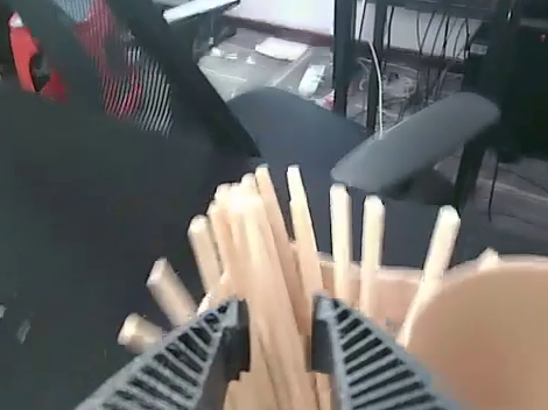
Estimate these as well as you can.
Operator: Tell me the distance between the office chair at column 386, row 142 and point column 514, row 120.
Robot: 47.3 inches
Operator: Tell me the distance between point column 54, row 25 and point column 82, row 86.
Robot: 3.6 inches
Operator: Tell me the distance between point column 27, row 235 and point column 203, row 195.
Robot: 5.8 inches
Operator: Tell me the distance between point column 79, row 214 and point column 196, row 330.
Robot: 14.7 inches
